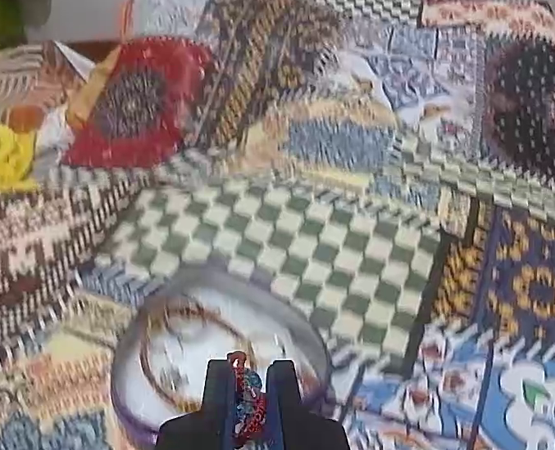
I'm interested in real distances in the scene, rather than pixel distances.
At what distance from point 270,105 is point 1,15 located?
56.27 inches

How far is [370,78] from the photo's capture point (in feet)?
1.940

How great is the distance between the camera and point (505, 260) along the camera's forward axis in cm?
30.9

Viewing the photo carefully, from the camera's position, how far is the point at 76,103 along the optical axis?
0.697 m

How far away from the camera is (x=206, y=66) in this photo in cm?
62.7

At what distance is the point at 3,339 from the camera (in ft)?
0.895

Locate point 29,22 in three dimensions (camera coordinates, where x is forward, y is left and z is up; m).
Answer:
(1.653, 0.922, 0.788)

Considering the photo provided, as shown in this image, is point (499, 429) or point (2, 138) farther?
point (2, 138)

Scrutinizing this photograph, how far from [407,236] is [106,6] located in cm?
159.9

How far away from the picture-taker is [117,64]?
0.668 meters

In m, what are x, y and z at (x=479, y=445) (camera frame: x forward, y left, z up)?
(0.217, -0.100, -0.106)

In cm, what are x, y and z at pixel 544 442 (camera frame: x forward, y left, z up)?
(21.3, -13.7, -10.7)

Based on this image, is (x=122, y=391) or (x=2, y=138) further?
(x=2, y=138)

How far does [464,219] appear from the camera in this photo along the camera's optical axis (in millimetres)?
328

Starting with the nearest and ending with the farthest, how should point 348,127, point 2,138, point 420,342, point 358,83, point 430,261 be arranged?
point 420,342 < point 430,261 < point 348,127 < point 358,83 < point 2,138

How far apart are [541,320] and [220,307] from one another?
0.629 ft

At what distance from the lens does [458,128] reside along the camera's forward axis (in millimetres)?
560

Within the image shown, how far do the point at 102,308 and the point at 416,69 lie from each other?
1.697ft

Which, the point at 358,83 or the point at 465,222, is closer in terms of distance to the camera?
the point at 465,222

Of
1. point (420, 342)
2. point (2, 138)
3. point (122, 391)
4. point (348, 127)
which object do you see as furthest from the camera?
point (2, 138)

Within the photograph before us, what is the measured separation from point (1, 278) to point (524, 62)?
2.182 feet

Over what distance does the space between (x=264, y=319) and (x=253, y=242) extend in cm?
7.6

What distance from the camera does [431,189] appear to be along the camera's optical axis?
35.3 centimetres
